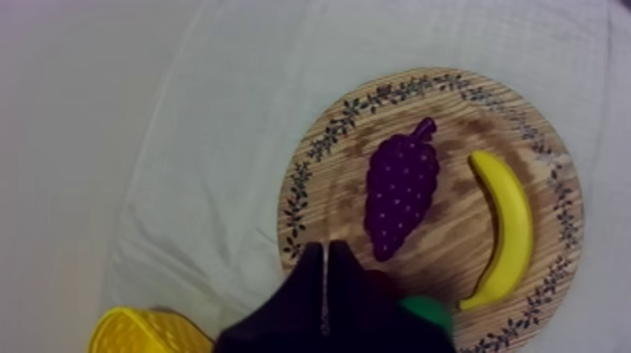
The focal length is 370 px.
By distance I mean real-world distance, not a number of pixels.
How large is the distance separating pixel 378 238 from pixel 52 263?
0.439 m

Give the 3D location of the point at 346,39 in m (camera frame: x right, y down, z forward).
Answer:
(0.038, -0.167, 0.412)

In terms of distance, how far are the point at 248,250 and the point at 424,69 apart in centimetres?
28.7

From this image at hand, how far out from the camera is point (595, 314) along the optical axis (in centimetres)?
28.0

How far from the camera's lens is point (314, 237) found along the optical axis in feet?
1.271

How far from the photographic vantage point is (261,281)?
410mm

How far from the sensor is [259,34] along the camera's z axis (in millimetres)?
453

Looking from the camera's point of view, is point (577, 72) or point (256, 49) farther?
point (256, 49)

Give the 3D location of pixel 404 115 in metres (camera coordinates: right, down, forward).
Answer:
(0.093, -0.067, 0.371)

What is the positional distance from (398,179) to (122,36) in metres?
0.386

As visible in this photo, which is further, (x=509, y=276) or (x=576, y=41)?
(x=576, y=41)

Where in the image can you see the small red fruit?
(380,279)

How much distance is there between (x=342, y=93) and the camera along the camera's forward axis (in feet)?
1.330

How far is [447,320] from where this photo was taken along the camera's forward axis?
11.83 inches

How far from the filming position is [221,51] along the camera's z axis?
46.9cm

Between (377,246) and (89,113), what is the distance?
0.388 m

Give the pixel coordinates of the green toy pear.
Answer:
(424, 311)

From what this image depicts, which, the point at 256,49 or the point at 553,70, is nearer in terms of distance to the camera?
the point at 553,70

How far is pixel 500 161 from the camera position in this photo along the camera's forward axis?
0.314 metres

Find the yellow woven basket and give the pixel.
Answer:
(142, 330)
